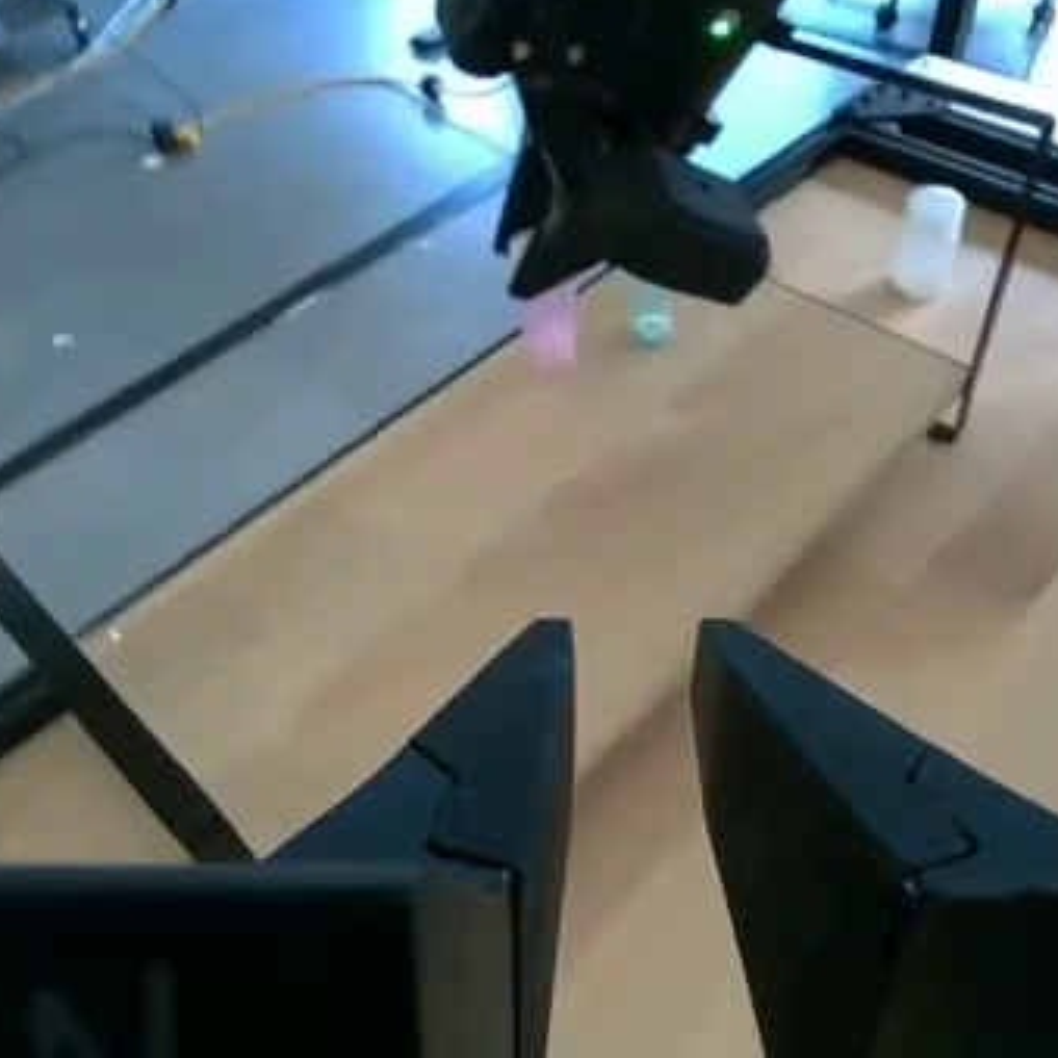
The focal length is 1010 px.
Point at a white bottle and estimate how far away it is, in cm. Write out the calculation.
Position in the image: (934, 216)
Edges: (915, 299), (941, 187)
Apparent span = √((941 - 915)² + (299 - 187)²) = 115 px
Physical span ≈ 6.7 cm
Depth = focal length × physical span / apparent span = 1010 × 6.7 / 115 = 58.8 cm
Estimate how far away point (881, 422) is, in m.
0.484
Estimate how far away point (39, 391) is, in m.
2.045
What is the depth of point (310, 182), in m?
2.553
